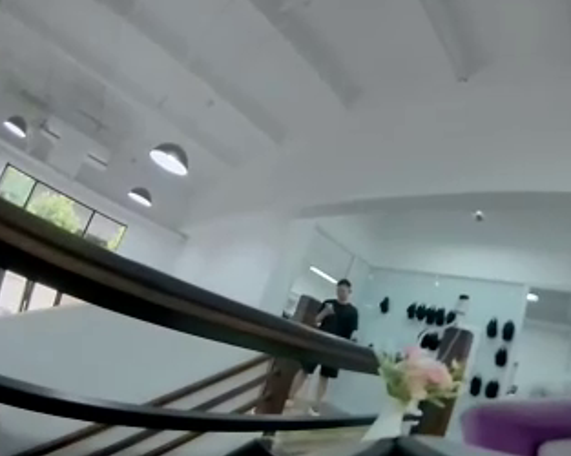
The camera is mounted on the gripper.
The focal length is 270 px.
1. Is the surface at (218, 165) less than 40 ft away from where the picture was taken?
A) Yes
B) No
A
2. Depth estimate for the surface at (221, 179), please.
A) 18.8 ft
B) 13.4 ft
A
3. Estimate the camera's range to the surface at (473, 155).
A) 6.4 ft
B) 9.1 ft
A
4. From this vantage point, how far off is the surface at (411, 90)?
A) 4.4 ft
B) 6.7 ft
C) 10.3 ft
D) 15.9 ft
C
